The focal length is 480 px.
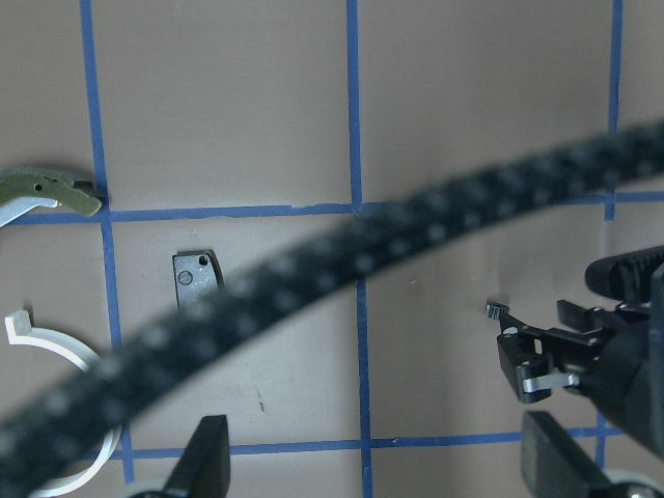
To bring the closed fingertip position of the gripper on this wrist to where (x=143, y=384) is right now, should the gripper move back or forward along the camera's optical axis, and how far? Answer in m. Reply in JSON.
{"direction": "back", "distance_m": 0.018}

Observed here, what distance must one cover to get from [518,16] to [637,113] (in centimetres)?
14.6

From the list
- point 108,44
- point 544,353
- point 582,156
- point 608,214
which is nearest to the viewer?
point 582,156

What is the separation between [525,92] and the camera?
0.447 metres

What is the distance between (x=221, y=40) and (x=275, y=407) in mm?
352

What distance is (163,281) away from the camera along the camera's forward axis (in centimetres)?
46.2

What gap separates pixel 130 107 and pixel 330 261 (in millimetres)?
377

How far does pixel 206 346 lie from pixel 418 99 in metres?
0.364

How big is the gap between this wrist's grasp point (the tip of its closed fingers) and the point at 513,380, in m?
0.205

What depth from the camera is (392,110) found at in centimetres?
44.7

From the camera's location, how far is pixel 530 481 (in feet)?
0.456

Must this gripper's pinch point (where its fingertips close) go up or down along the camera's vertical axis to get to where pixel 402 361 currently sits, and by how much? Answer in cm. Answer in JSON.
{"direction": "down", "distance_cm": 5.2}

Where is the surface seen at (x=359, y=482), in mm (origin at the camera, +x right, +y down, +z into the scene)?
(25, 237, 491)

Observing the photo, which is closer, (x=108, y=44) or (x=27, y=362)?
(x=108, y=44)

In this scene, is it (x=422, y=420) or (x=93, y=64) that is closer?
(x=93, y=64)

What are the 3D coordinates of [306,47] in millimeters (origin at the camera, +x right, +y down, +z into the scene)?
(-26, -186, 438)

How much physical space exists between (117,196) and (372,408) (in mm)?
321

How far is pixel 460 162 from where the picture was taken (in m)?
0.454

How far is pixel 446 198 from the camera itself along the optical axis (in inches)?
5.94

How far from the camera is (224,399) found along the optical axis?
0.478m

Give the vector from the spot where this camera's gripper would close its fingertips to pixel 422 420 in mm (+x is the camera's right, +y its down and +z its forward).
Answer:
(76, 113, 324)

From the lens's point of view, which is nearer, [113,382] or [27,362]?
[113,382]

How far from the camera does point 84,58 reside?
0.435 m

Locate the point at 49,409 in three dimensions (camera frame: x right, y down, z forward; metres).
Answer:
(-0.081, 0.045, 0.136)

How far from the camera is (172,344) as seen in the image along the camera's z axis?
14.4cm

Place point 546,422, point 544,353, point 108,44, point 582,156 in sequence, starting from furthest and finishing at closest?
point 108,44, point 544,353, point 582,156, point 546,422

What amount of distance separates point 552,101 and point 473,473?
0.375m
